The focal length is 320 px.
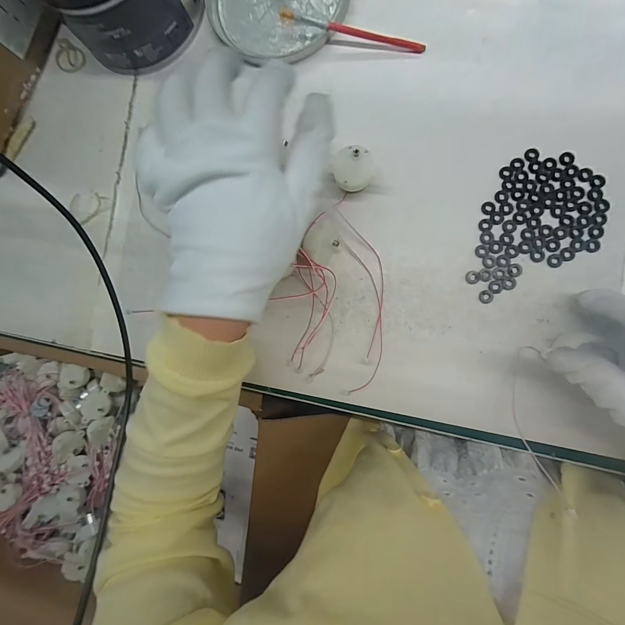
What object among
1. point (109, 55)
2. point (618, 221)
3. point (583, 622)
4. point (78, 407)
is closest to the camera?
point (583, 622)

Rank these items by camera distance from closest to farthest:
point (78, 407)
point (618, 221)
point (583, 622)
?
point (583, 622) → point (618, 221) → point (78, 407)

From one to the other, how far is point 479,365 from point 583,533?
0.368 feet

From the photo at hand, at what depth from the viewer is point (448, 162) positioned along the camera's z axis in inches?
10.37

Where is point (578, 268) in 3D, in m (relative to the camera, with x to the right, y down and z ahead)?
(0.205, -0.034, 0.246)

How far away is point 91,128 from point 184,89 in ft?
0.674

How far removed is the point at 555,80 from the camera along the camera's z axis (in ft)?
0.832

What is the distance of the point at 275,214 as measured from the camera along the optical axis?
18.1 cm

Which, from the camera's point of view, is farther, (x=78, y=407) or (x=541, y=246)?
(x=78, y=407)

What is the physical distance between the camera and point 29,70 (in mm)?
317

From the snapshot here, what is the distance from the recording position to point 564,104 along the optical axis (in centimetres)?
25.3

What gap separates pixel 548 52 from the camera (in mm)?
254

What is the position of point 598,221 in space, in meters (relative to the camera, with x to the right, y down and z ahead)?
(0.219, -0.070, 0.244)

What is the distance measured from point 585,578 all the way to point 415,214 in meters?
0.246

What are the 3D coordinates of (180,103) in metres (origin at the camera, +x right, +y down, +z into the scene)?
(-0.076, -0.120, 0.183)

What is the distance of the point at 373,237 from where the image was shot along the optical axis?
0.889ft

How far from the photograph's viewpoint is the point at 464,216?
0.260 meters

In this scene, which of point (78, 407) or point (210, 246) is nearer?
point (210, 246)

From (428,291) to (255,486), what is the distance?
26.5 cm

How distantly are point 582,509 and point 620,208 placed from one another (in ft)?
0.710

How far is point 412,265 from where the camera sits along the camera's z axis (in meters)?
0.267

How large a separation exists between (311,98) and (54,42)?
0.325 m
